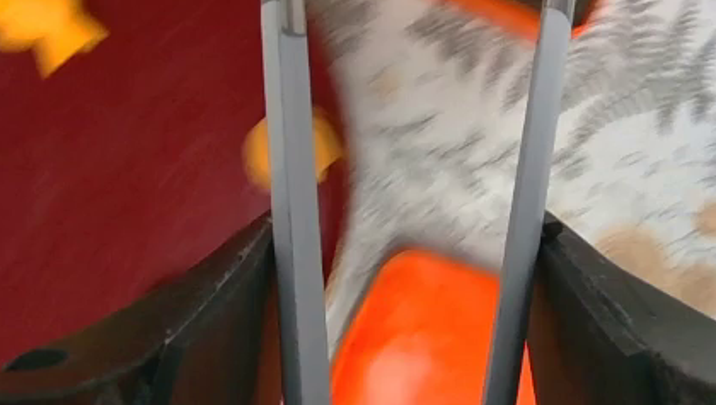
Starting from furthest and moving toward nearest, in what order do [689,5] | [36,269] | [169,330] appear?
[36,269]
[689,5]
[169,330]

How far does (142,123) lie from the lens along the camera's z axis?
14.44 inches

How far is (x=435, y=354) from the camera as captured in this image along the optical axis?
0.379 meters

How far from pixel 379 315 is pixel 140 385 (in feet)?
1.022

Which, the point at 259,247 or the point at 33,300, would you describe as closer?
the point at 259,247

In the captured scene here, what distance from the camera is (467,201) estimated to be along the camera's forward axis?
1.213ft

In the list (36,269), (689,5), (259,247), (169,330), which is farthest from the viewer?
(36,269)

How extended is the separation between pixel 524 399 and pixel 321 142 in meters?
0.166

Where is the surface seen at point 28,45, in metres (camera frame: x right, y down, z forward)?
(-0.159, -0.077, 0.362)

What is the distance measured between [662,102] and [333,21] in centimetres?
17.0

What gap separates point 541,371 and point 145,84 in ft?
0.949

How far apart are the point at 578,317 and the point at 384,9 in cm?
28.6

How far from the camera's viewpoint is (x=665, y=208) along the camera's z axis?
366 millimetres

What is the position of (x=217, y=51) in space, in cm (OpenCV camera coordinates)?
(-6.8, -7.4, 36.0)

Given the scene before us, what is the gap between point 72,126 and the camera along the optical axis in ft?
1.207

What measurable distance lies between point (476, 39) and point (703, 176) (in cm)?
13.5

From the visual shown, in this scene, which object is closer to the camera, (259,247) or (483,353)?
(259,247)

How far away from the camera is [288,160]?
0.413 feet

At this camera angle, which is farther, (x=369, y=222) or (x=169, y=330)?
(x=369, y=222)

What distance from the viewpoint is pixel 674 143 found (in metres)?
0.361

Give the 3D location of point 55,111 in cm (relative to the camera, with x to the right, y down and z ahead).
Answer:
(-14.7, -4.5, 36.7)

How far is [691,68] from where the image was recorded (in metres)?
0.355

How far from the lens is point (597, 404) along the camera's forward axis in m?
0.084
